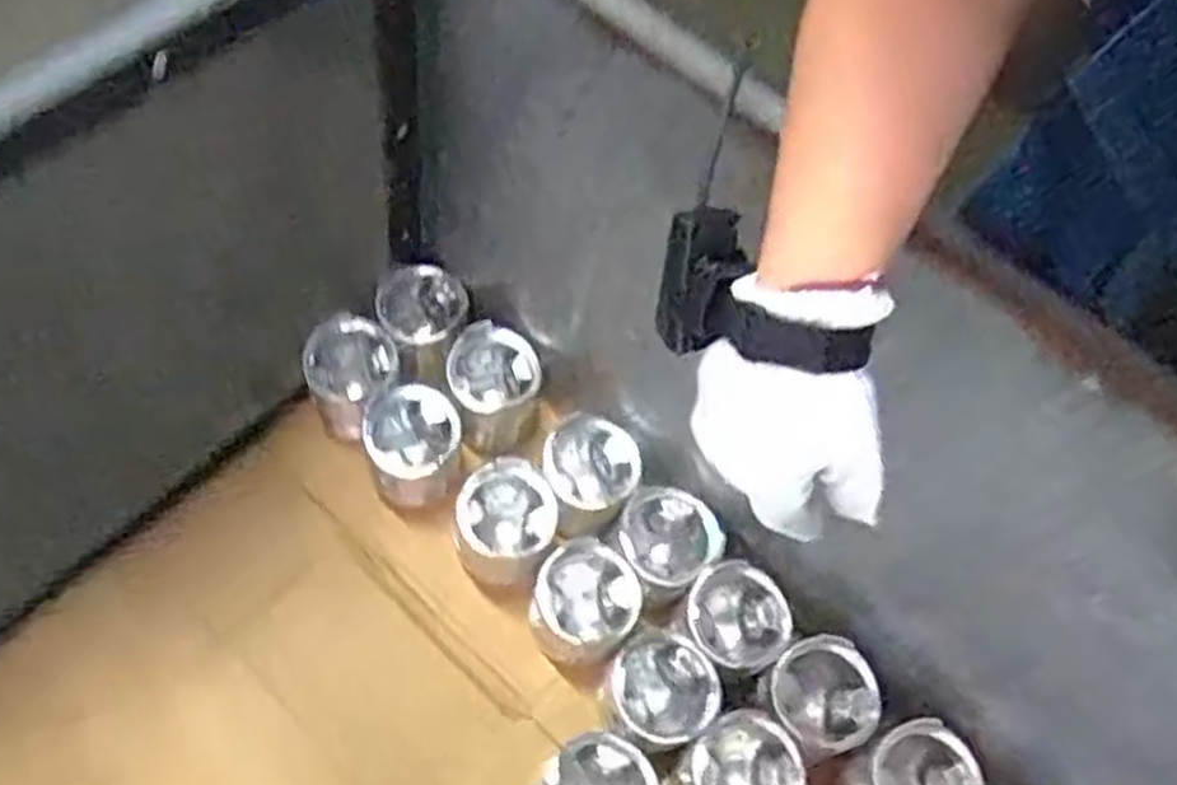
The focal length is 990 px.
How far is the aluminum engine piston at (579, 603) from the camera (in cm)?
83.4
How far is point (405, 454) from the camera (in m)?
0.85
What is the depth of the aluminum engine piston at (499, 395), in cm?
92.2
